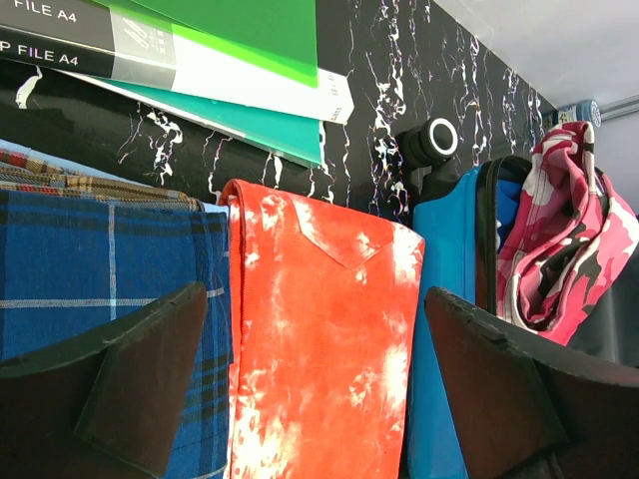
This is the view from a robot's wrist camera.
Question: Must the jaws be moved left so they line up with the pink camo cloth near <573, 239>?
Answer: No.

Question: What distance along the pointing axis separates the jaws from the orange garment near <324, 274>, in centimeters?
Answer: Approximately 13 centimeters.

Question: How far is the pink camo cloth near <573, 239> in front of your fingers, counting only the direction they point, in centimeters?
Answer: Approximately 19 centimeters.

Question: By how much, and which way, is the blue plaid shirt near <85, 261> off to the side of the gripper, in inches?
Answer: 5 inches left.

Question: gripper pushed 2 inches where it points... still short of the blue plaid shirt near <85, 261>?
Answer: No.

